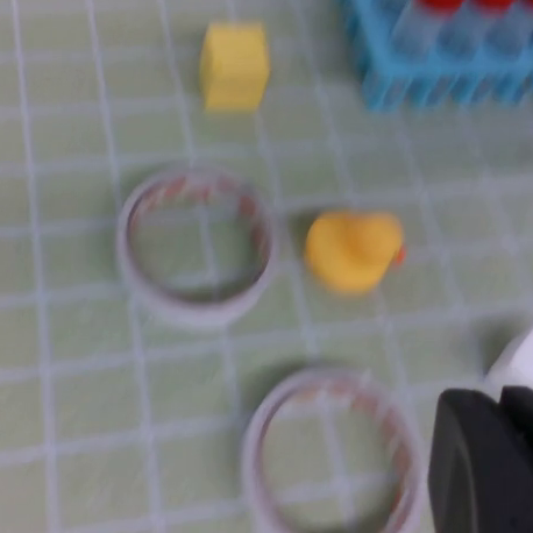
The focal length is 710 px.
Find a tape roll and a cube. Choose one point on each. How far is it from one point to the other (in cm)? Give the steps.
Tape roll: pixel (194, 184), depth ~ 44.7 cm
Cube: pixel (234, 62), depth ~ 46.0 cm
Offset in the image plane ~ 8.4 cm
Depth offset = 46.0 - 44.7 = 1.3 cm
Distance = sqrt(offset in the image plane**2 + depth offset**2) = sqrt(8.4**2 + 1.3**2) = 8.5 cm
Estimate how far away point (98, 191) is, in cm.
44.4
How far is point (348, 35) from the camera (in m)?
0.54
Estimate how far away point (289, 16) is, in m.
0.54
